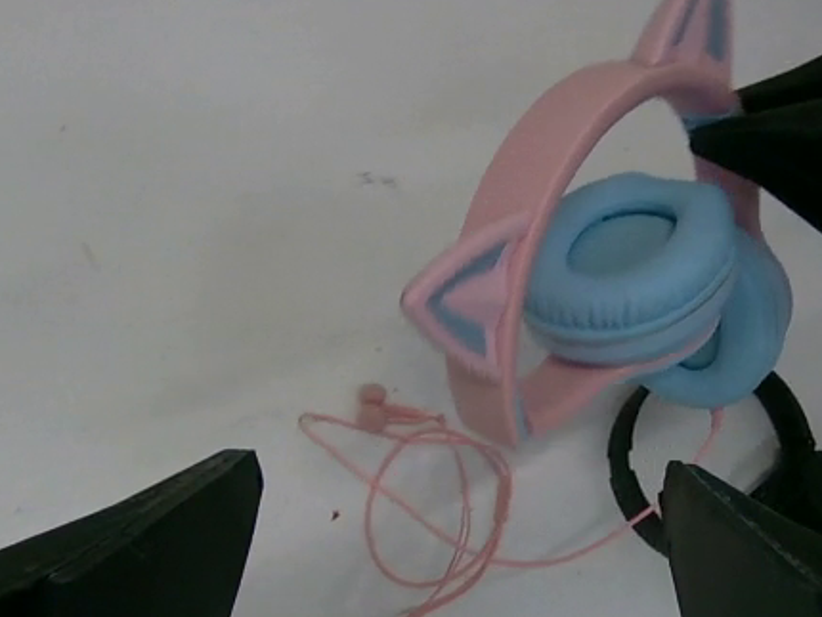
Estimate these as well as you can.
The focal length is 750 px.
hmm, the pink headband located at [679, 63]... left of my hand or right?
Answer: Right.
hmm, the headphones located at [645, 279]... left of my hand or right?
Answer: Right.
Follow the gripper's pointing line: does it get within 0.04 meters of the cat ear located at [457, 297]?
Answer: Yes.
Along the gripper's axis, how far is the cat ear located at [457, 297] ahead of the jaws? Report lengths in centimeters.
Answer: 7.3 centimeters.
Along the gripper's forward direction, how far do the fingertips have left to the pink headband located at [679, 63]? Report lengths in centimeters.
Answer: 16.6 centimeters.
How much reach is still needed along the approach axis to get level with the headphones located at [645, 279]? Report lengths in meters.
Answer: 0.110 meters.
